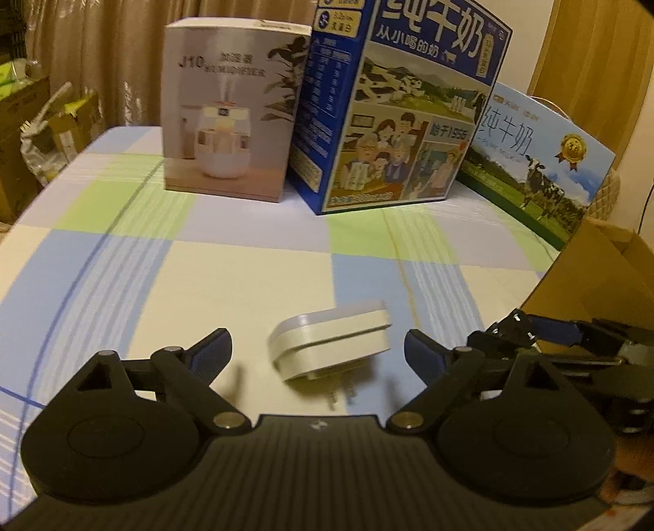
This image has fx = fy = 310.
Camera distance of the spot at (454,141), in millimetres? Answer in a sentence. The spot at (454,141) sits 339 mm from the camera.
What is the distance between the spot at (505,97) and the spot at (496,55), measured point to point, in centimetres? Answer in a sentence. From the spot at (505,97) to the spot at (496,55) it is 13.6 cm.
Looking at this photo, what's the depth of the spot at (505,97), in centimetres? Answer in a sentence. Relative to the camera, the spot at (505,97) sits at a depth of 37.1 cm.
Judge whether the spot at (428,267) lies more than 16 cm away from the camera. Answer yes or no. yes
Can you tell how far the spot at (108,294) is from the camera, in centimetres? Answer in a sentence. Measured from the camera, the spot at (108,294) is 19.4 cm away.
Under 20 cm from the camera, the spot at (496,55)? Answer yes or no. no
